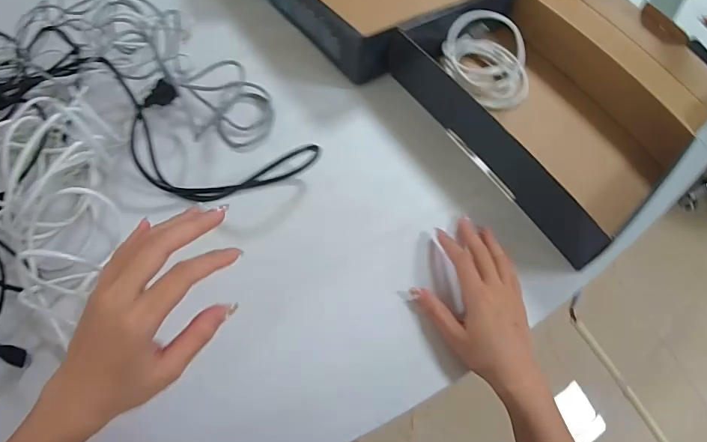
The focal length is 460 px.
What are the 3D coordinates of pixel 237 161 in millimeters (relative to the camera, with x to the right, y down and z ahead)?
(-125, -63, 483)

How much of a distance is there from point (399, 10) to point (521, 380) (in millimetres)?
427

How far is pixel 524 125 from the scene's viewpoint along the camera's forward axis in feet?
1.740

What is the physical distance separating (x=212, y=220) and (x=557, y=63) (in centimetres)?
55.8

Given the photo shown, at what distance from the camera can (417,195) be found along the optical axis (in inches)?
18.91

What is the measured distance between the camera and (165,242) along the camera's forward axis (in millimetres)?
255

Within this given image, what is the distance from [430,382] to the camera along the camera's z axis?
388mm

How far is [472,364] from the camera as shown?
37.4 centimetres

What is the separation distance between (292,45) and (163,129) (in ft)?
0.673

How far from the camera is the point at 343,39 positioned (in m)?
0.507

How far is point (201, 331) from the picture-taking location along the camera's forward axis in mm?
264

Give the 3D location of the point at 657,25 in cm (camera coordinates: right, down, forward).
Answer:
(54.6, -32.3, 62.6)

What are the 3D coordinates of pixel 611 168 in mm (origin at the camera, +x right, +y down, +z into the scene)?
(314, -54, 492)

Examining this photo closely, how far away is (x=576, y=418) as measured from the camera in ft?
10.886

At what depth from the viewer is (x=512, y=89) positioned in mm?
553
